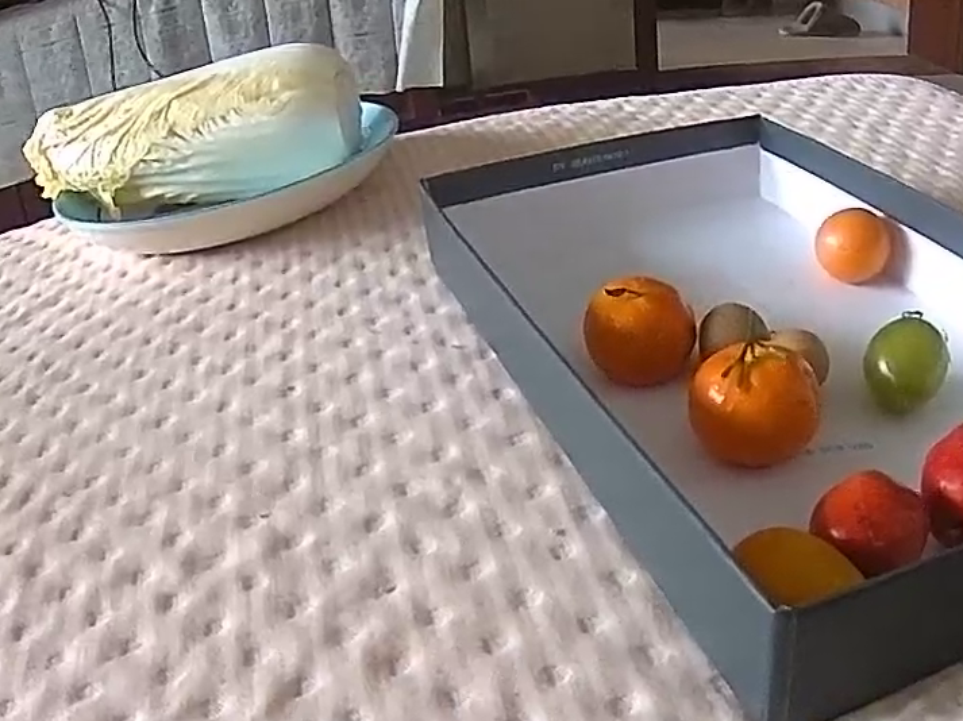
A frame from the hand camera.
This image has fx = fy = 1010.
Q1. Assuming the small round fruit at (642, 332) and the cabbage were identical in real size, which would cover fewer pixels, the small round fruit at (642, 332) or the cabbage?
A1. the cabbage

Q2. Would the cabbage lead if the cabbage and the small round fruit at (642, 332) got reeled in toward the camera together?
A2. no

Q3. For the cabbage to have a larger x coordinate than the small round fruit at (642, 332), which way must the x-axis increase across the image: right or left?
A3. left

Q4. When the plate at (184, 228) is dragged toward the photo's centre, which side of it trails, right or left?
A4. left

Q5. Shifting my gaze from the cabbage to the small round fruit at (642, 332) in this shot, do my eyes move right or left?
A5. right

Q6. In a coordinate system for this image where y increases upward, would the cabbage get a higher y value than the small round fruit at (642, 332)?
A6. yes

